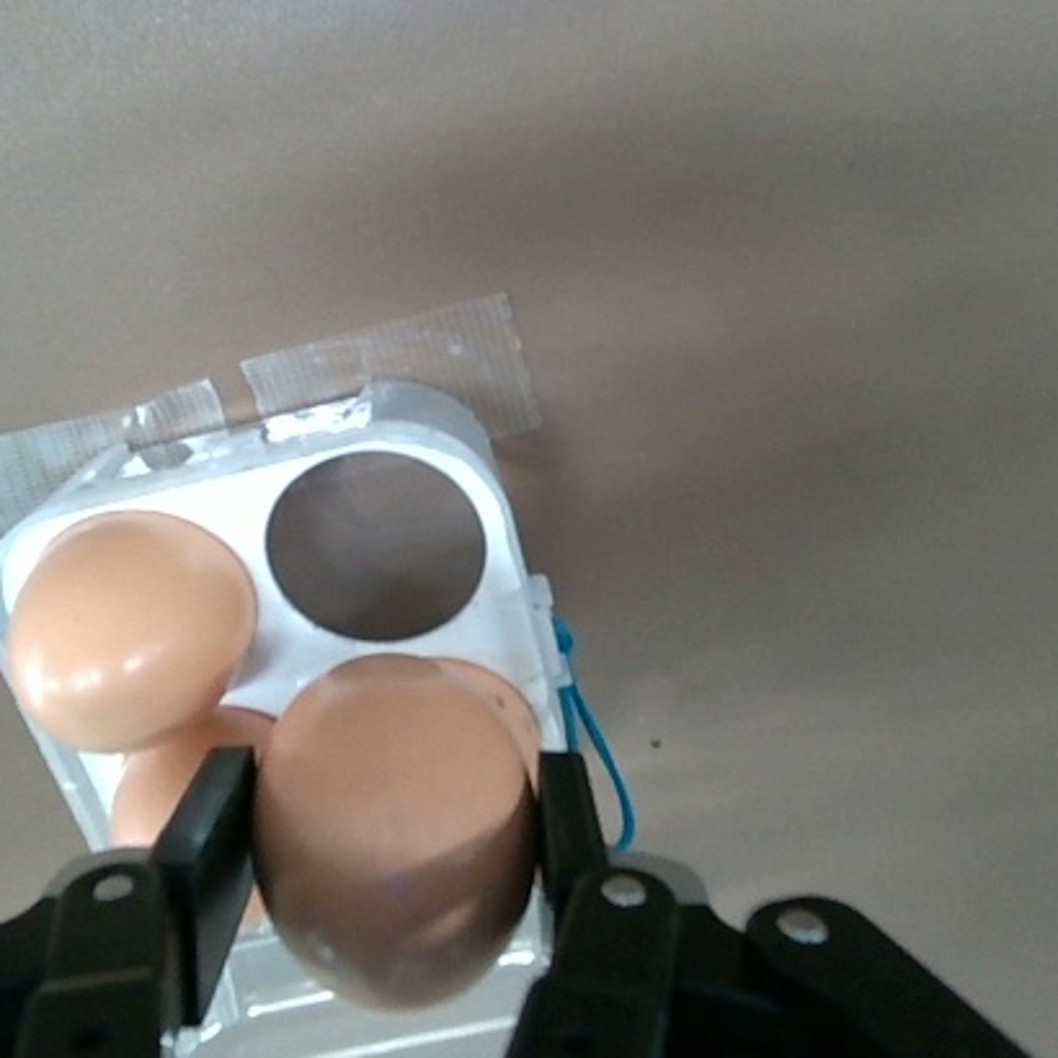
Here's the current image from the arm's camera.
Input: How wide does the hand have to open to take the egg at 135,618? Measure in inches. Digits only.
Output: 1.6
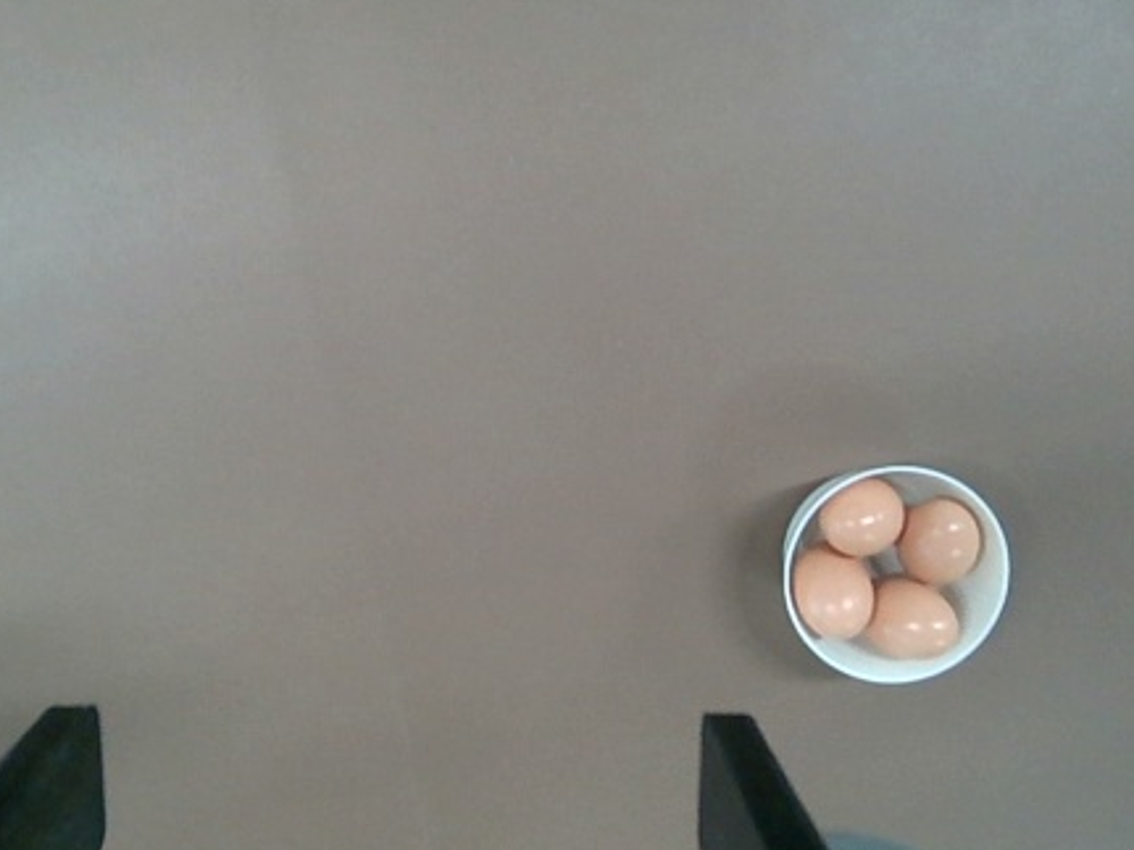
Input: How wide does the hand have to open to take the orange-brown egg at 911,625? Measure in inches. Digits only.
Output: 1.7
